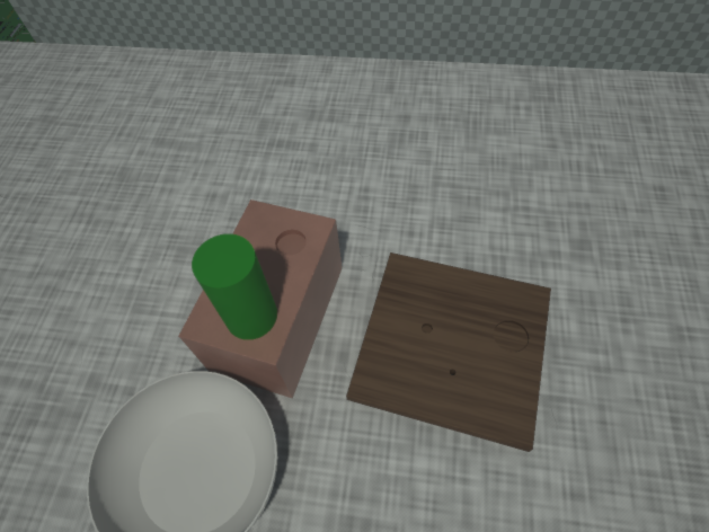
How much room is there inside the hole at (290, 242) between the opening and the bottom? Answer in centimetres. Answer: 0.5 cm
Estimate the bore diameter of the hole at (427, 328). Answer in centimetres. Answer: 0.8 cm
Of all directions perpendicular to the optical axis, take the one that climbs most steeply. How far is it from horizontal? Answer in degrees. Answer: 31 degrees
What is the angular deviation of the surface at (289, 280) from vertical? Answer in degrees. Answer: 90 degrees
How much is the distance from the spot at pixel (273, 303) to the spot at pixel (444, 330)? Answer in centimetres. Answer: 13.5 cm
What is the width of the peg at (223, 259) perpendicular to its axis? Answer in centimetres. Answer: 3.3 cm
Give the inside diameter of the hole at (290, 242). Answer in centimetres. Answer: 2.1 cm
